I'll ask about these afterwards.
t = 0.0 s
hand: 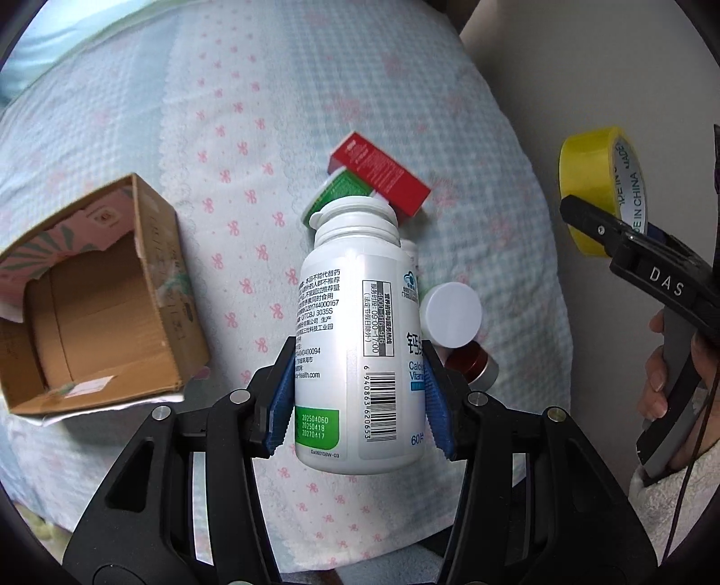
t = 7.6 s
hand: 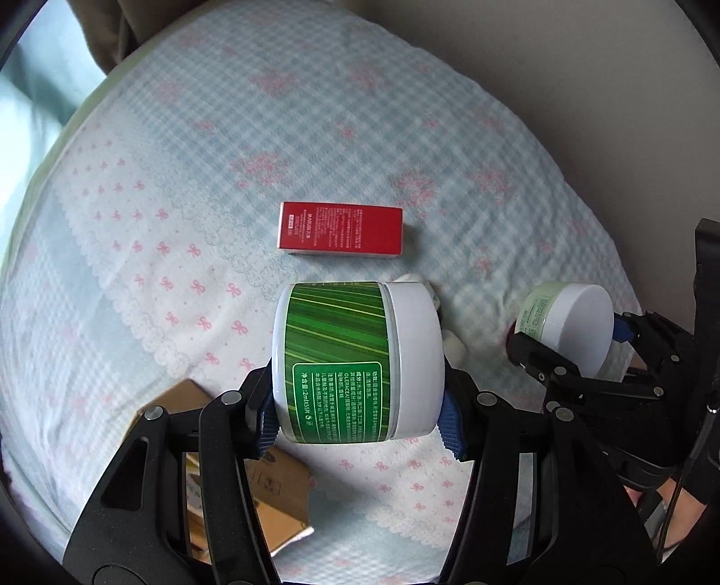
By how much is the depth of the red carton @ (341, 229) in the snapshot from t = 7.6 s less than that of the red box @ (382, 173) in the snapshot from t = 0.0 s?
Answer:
6.5 cm
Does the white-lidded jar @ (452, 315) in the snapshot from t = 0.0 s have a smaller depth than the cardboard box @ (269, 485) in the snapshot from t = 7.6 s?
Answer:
no
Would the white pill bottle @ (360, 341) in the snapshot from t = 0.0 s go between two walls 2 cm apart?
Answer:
no
